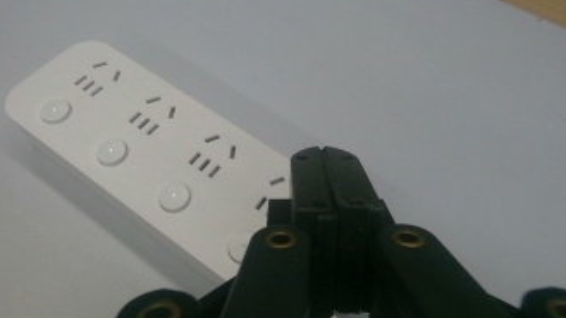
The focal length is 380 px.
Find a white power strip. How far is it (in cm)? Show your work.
Pixel: (148, 155)
Edges: (113, 194), (186, 97)
Apparent size = √((186 − 113)² + (194 − 97)²) = 121 px
Real size ≈ 6.6 cm
Depth = focal length × real size ÷ apparent size = 380 × 6.6 ÷ 121 = 20.7 cm
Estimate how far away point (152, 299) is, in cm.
5.9
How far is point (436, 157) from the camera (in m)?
0.242
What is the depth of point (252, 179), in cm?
19.1
